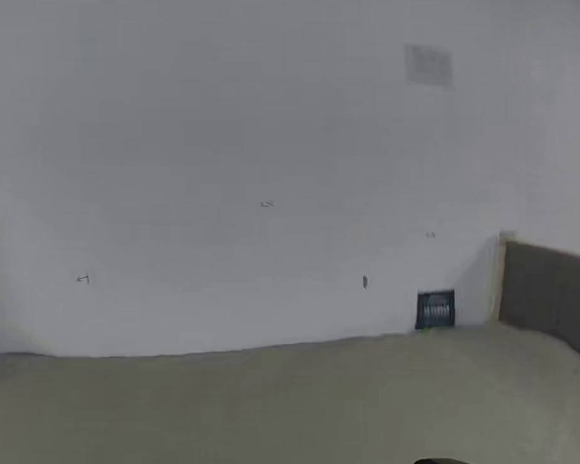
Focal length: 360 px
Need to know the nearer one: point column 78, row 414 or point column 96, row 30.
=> Point column 78, row 414.
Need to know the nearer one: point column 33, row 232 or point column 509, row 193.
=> Point column 33, row 232.
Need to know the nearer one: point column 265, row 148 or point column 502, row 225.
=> Point column 265, row 148.
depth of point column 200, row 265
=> 114.3 cm.
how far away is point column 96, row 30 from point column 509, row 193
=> 167.9 cm.
